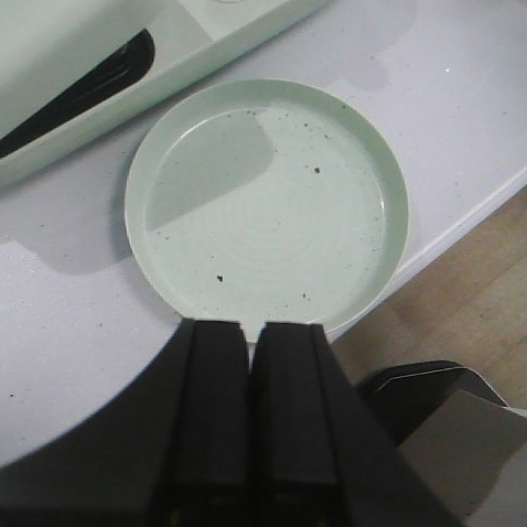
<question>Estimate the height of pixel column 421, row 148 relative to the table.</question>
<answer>0.0 cm.</answer>
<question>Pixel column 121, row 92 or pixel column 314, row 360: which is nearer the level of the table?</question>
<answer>Pixel column 121, row 92.</answer>
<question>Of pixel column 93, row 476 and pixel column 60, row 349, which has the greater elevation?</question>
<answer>Pixel column 93, row 476.</answer>
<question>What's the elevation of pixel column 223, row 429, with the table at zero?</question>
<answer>25.6 cm.</answer>
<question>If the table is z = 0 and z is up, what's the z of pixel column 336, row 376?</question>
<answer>24.4 cm.</answer>
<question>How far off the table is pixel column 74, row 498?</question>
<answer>27.2 cm.</answer>
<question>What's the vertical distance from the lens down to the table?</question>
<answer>34.1 cm.</answer>
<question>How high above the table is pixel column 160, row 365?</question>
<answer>24.4 cm.</answer>
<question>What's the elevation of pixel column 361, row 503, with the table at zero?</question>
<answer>26.9 cm.</answer>
